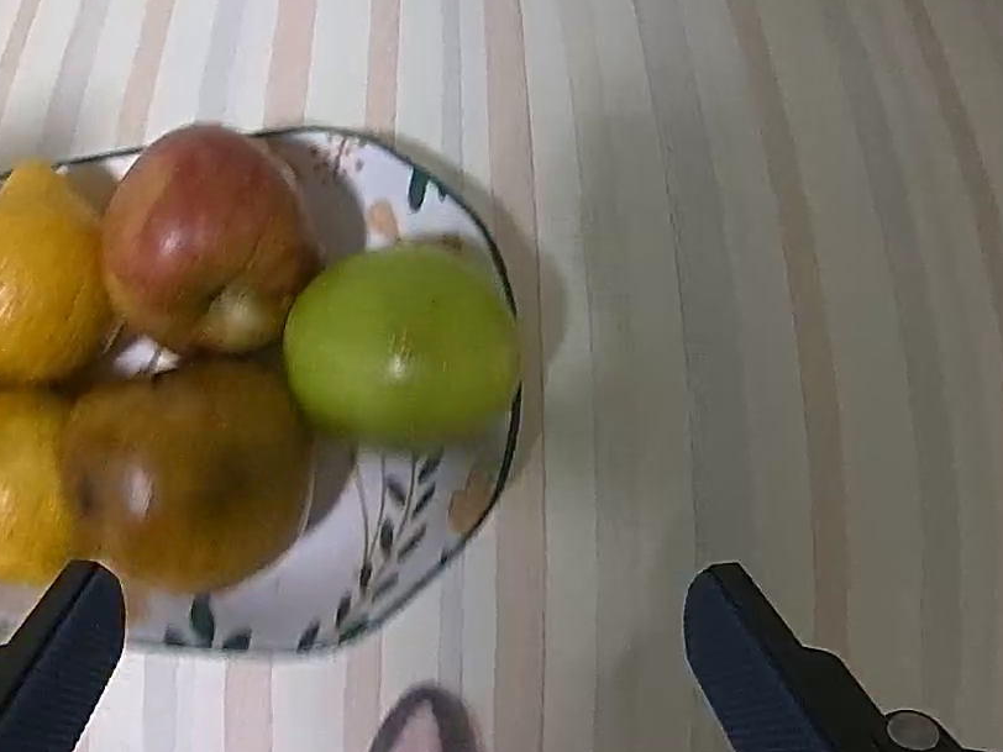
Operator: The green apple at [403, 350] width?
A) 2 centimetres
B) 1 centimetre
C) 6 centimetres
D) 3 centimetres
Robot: C) 6 centimetres
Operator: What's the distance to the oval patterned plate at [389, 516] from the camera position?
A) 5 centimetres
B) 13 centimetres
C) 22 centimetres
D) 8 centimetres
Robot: C) 22 centimetres
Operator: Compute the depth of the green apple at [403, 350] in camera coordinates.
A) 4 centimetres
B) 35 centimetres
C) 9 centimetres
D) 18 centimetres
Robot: D) 18 centimetres
